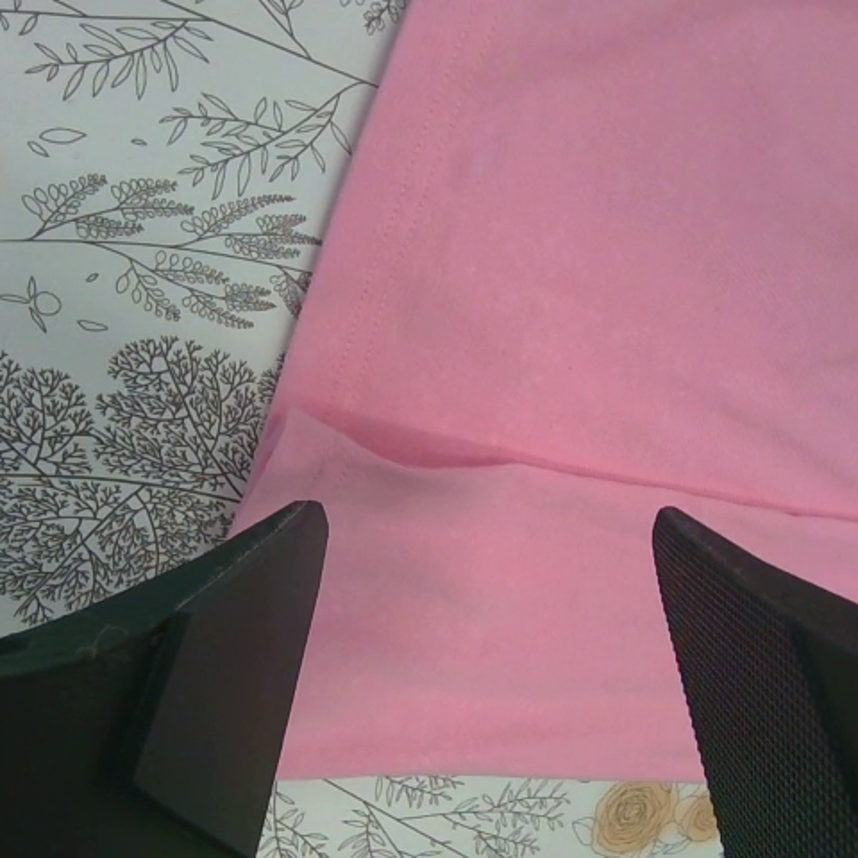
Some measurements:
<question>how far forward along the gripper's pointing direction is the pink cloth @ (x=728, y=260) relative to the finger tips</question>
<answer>11.6cm or so.</answer>
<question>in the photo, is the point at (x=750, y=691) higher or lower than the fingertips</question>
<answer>The point at (x=750, y=691) is lower in the photo.</answer>
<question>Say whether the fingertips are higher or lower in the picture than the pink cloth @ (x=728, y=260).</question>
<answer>In the picture, the fingertips appear lower than the pink cloth @ (x=728, y=260).</answer>
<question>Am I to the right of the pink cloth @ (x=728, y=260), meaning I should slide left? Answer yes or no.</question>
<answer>no</answer>
